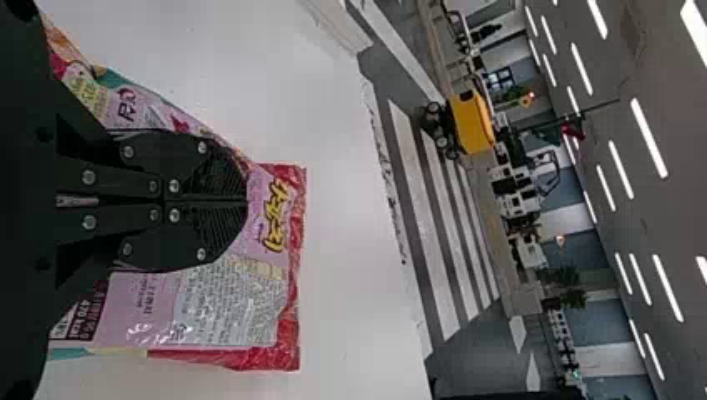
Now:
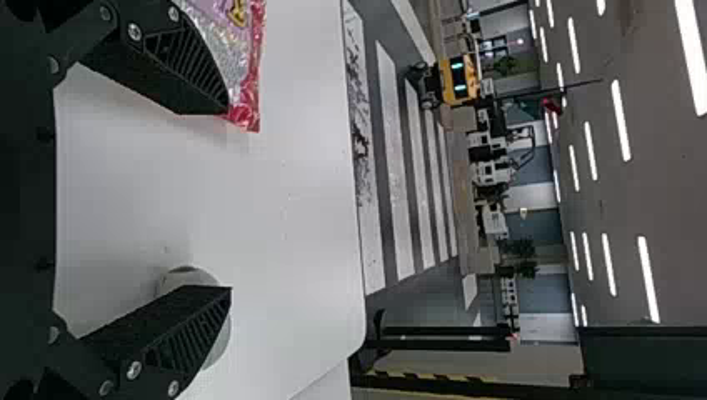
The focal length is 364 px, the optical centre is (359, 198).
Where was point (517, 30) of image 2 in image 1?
[520, 60]
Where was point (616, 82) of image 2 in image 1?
[635, 100]
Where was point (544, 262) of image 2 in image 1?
[591, 288]
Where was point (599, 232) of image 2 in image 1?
[648, 253]
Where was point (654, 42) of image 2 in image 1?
[668, 59]
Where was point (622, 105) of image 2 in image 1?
[647, 123]
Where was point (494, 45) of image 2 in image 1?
[499, 77]
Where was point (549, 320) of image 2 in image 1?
[609, 352]
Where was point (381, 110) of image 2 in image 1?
[401, 165]
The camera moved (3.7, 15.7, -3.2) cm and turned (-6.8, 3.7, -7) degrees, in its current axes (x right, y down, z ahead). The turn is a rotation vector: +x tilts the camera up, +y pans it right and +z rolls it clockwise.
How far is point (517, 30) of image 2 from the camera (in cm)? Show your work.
Same point in image 1: (520, 60)
Lens distortion: small
Corrected for the turn = (520, 60) rotated by (6.8, -3.7, 7) degrees = (518, 33)
Disparity in y = 33 - 30 = 3 px, too small to triangulate
Depth by eye: about 1473.4 cm
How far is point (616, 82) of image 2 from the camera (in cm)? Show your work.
Same point in image 1: (635, 100)
Lens distortion: small
Corrected for the turn = (635, 100) rotated by (6.8, -3.7, 7) degrees = (620, 91)
Disparity in y = 91 - 82 = 9 px, too small to triangulate
Depth by eye: about 547.9 cm
